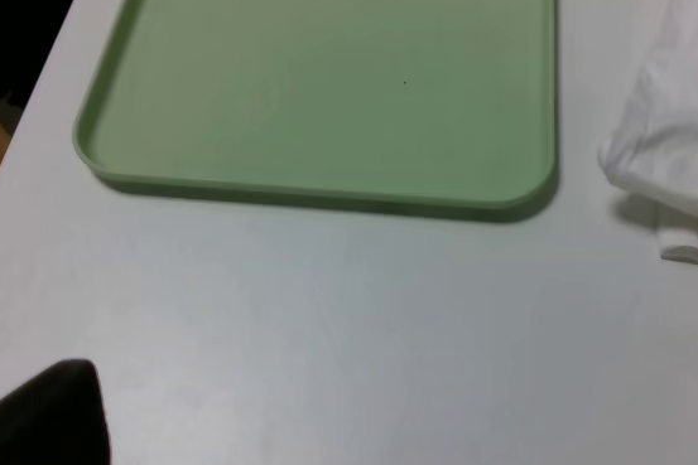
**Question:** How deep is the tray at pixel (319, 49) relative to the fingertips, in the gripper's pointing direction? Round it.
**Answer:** 36 centimeters

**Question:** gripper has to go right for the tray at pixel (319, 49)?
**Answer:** No

